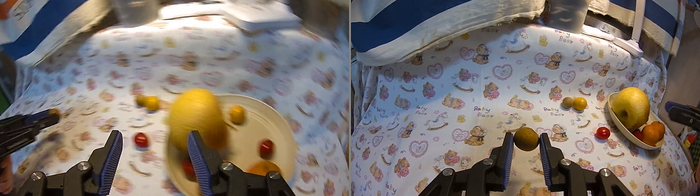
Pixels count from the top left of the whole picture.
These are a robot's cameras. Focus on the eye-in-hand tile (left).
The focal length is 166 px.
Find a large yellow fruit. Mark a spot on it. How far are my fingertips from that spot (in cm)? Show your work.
Where the fingertips would meet: at (156, 137), depth ≈ 12.9 cm
Large yellow fruit: at (195, 117), depth ≈ 17.2 cm
Ahead = object depth - fingertip depth = 17.2 - 12.9 = 4.3 cm
Right of the fingertips ≈ 4.2 cm
Down from the fingertips ≈ -0.9 cm
Distance = sqrt(ahead^2 + right^2 + down^2) = sqrt(4.3^2 + 4.2^2 + (-0.9)^2) = 6.1 cm
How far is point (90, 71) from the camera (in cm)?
37.8
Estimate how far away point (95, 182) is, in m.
0.066
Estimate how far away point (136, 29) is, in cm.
27.4
